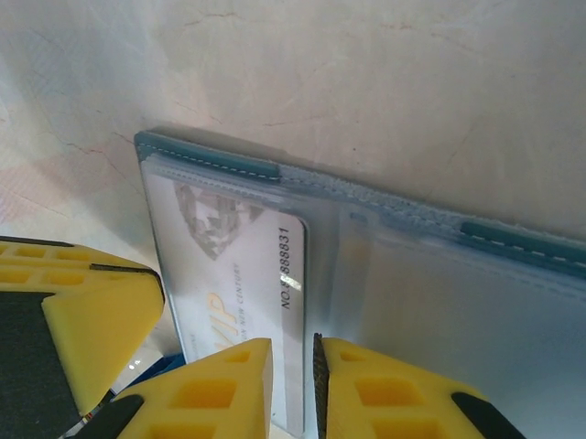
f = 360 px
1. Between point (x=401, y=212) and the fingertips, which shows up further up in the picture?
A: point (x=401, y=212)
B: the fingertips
A: point (x=401, y=212)
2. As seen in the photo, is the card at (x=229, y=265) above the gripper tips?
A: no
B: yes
B: yes
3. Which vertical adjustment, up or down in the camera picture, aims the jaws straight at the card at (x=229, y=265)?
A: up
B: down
A: up
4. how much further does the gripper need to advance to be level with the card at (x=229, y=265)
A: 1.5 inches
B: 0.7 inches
B: 0.7 inches
